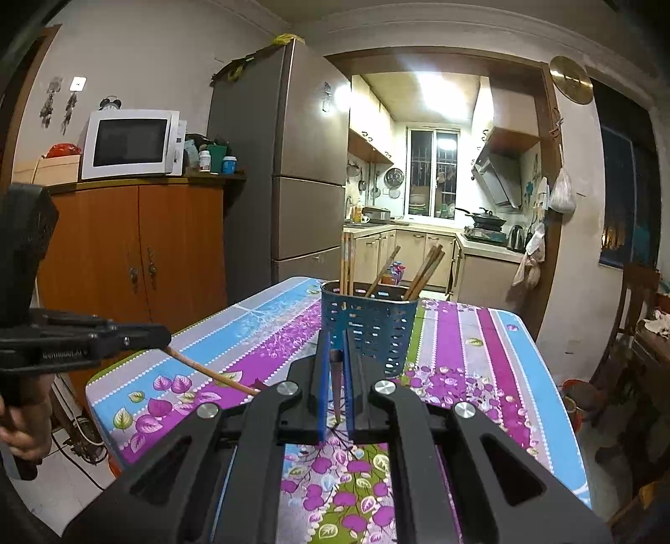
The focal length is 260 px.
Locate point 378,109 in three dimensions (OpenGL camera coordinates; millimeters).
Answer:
(490, 1958, -2527)

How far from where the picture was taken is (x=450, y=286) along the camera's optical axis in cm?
274.6

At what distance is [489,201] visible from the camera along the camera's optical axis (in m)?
2.921

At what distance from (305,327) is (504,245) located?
208.0 cm

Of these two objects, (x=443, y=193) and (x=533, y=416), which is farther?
(x=443, y=193)

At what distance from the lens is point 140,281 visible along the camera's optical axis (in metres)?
0.718

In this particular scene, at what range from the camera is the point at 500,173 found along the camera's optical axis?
1.826 meters

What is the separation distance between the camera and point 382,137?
277.2cm

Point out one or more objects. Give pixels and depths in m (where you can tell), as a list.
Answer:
- brown chopstick (210, 372)
- microwave (132, 144)
- grey fridge (293, 176): 1.026 m
- orange wooden cabinet (137, 251): 0.691 m

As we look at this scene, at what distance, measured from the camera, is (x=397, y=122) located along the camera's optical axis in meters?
3.244

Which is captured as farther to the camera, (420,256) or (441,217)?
(441,217)

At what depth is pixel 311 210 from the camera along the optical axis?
1.189 meters

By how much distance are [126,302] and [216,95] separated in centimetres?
121.5

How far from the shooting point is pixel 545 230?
1160 millimetres

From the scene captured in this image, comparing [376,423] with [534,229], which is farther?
[534,229]

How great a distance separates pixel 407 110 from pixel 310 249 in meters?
2.725

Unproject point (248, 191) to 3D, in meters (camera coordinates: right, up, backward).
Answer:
(-0.398, 0.385, -1.066)

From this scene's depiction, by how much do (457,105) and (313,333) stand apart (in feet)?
10.141
